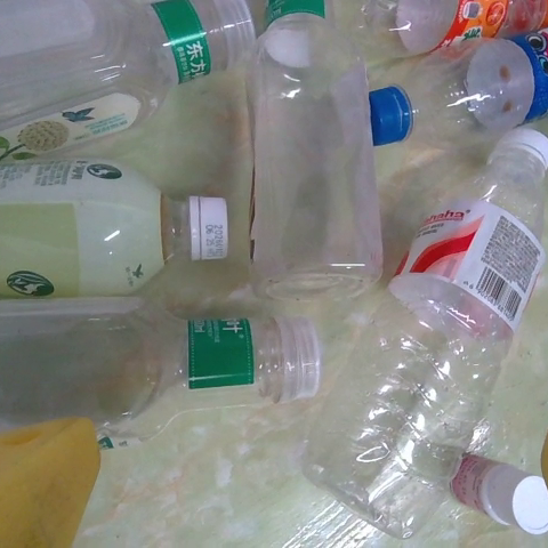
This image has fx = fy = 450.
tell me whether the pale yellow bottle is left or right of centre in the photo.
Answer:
left
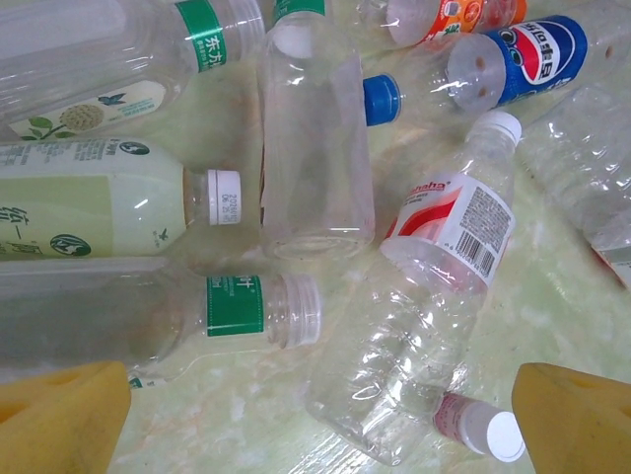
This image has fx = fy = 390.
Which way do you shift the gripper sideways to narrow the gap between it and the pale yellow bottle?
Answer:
left
